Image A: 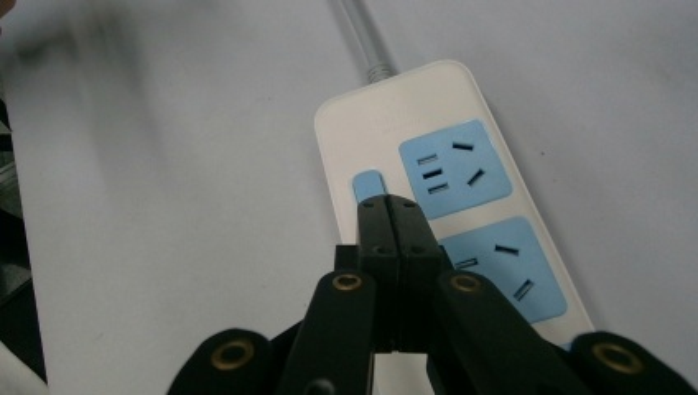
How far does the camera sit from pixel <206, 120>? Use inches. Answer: The camera is 8.3 inches from pixel <206, 120>.
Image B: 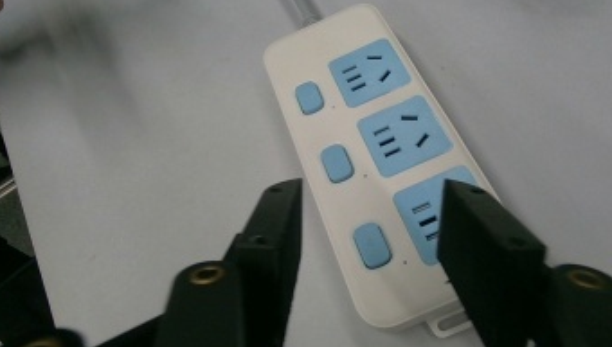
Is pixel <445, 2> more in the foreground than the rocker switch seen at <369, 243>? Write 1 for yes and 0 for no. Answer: 0
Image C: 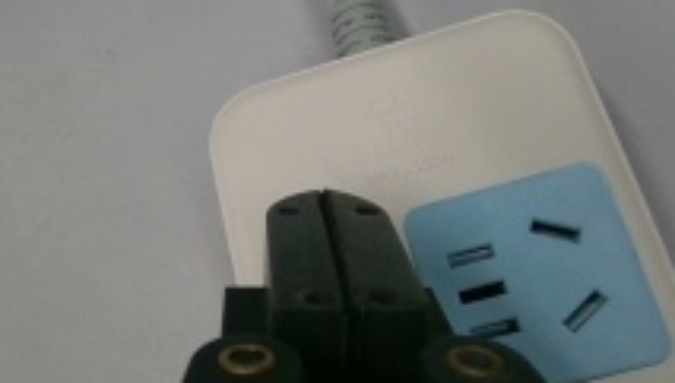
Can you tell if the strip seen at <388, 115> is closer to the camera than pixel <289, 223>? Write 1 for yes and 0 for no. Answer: 0
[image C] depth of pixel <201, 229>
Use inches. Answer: The camera is 6.2 inches from pixel <201, 229>.
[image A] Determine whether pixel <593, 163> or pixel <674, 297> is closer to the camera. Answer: That would be pixel <674, 297>.
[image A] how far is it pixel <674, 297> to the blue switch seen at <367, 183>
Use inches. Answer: Somewhere around 4.8 inches.
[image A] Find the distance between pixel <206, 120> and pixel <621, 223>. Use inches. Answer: Best guess: 8.4 inches.
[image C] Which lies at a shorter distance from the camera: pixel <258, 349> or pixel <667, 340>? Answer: Pixel <258, 349> is closer to the camera.
